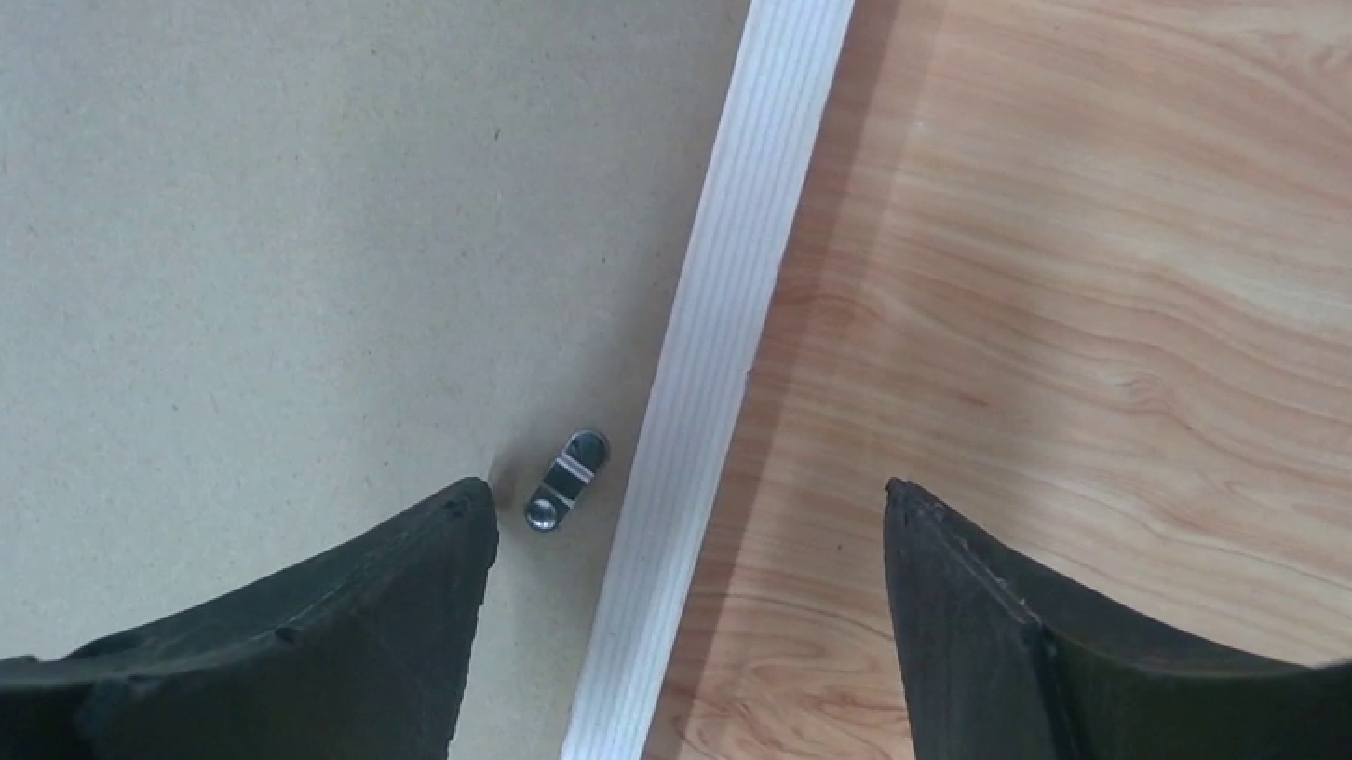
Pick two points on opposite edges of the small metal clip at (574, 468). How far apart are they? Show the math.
Real span ≈ 2.3 cm
Opposite edges: (532, 526), (599, 434)
Apparent span = √((599 − 532)² + (526 − 434)²) = 114 px
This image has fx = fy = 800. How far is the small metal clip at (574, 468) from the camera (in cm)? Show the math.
Distance = focal length × real span ÷ apparent span = 800 × 2.3 ÷ 114 = 16.1 cm
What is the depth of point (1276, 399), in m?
0.144
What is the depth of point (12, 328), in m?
0.168
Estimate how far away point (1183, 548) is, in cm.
15.1
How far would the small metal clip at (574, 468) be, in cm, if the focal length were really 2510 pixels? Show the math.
Distance = focal length × real span ÷ apparent span = 2510 × 2.3 ÷ 114 = 50.6 cm
